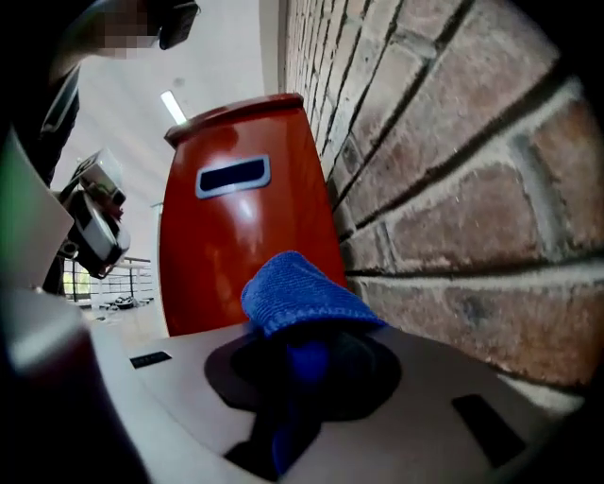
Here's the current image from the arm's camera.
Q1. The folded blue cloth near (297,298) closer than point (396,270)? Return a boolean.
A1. true

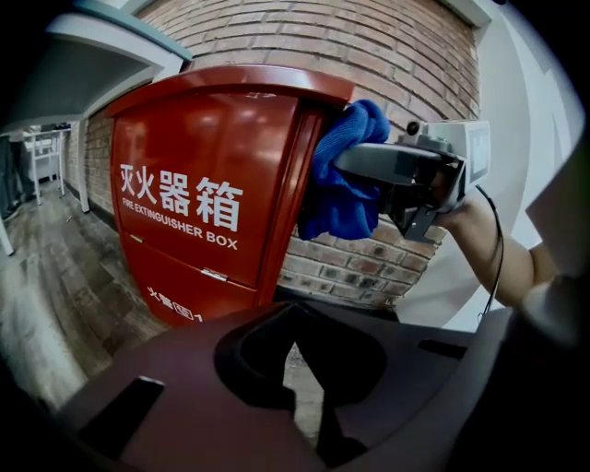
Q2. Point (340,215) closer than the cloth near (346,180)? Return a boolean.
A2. false

